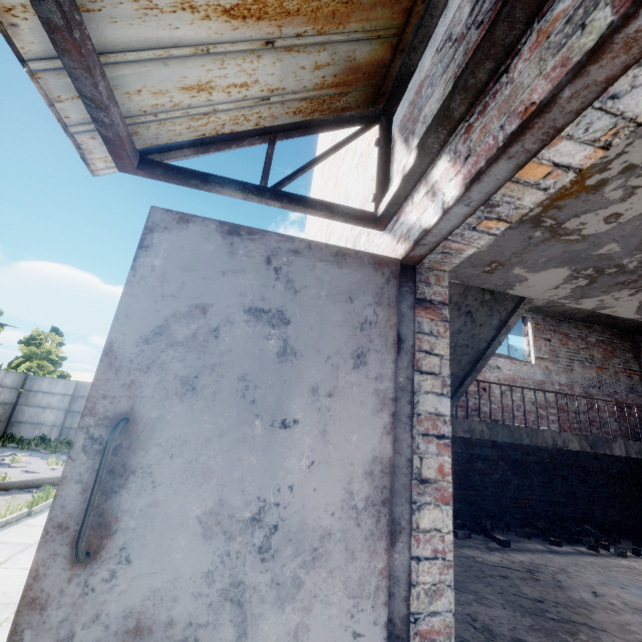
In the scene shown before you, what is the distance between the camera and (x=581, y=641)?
97.8 inches

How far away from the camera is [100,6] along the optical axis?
3.76 ft

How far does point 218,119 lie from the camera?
69.1 inches

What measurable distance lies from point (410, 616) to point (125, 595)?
101 cm

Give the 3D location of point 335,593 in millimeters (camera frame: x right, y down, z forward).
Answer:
(51, 959, 1130)

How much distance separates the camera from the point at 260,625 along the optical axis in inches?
41.7

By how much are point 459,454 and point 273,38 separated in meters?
8.19

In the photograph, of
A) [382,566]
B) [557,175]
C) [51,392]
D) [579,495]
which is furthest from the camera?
[51,392]

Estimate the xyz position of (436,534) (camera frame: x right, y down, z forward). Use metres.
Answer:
(0.48, 0.88, 1.32)

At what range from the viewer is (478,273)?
3670 millimetres

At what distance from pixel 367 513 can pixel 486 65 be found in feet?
5.30

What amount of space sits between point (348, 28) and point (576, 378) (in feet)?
34.0

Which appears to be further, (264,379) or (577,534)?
(577,534)

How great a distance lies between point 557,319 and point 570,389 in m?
1.99

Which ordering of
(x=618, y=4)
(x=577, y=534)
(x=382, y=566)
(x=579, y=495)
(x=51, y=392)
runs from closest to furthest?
1. (x=618, y=4)
2. (x=382, y=566)
3. (x=577, y=534)
4. (x=579, y=495)
5. (x=51, y=392)

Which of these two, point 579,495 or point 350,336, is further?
point 579,495

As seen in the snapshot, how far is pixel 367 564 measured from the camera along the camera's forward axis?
1.18m

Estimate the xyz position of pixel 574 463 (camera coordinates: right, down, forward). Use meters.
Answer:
(6.31, 3.56, 8.00)

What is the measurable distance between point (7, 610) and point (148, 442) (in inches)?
210

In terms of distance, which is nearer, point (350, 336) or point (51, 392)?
point (350, 336)

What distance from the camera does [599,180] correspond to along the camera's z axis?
2.27m

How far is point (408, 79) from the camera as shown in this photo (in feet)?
6.33

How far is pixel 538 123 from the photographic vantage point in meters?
0.87
